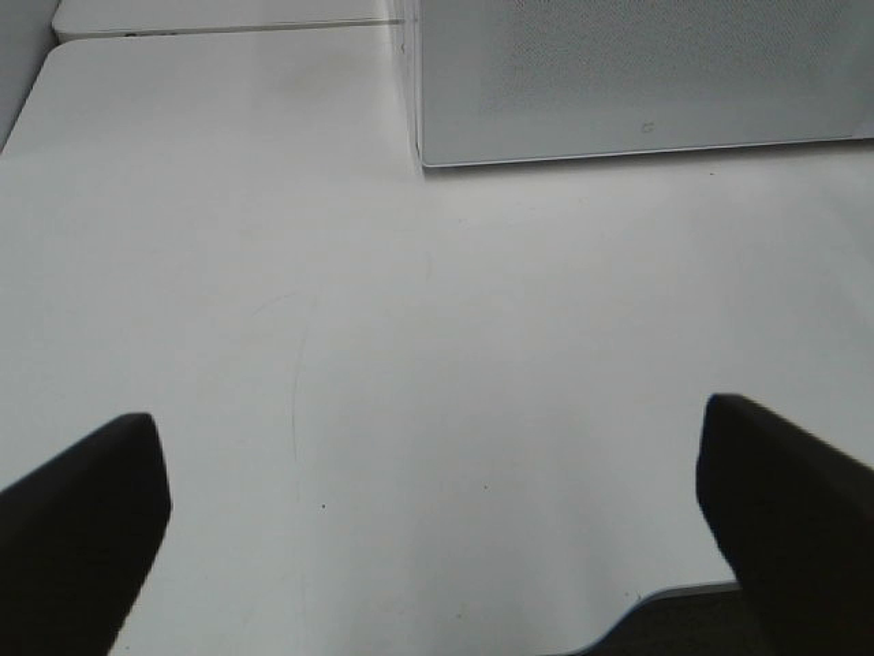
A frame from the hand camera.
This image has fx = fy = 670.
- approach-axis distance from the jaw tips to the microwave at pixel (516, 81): 41 centimetres.
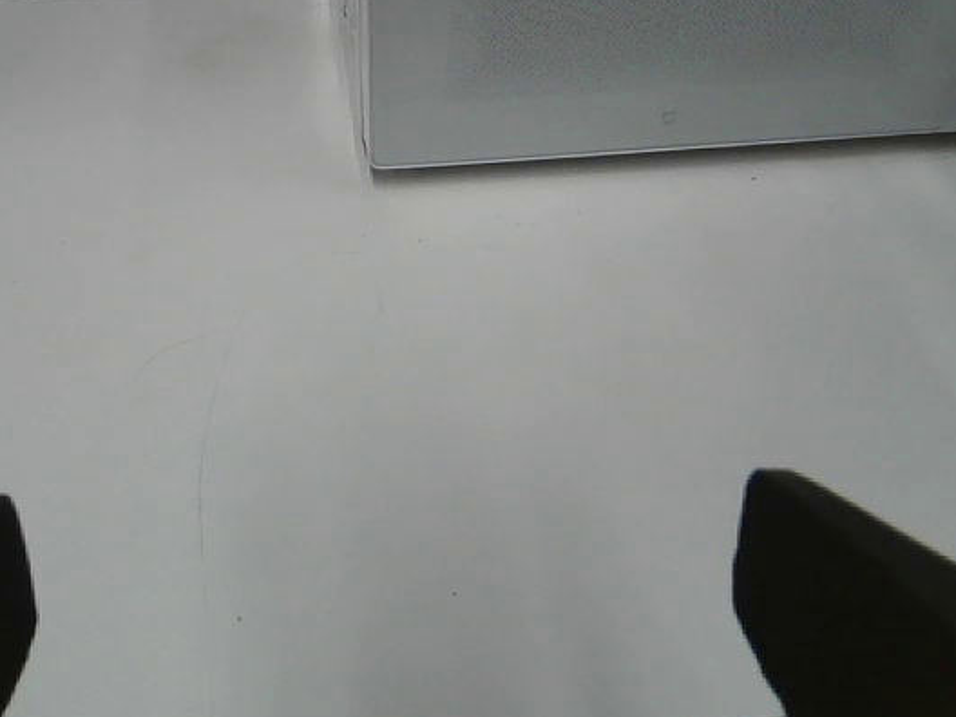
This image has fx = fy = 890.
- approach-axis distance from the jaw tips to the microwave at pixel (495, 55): 41 centimetres.
